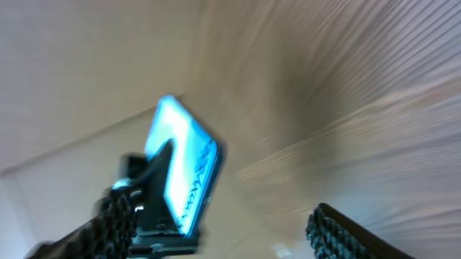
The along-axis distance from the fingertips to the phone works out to 8 cm.
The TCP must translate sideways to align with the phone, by 2 cm to the left.
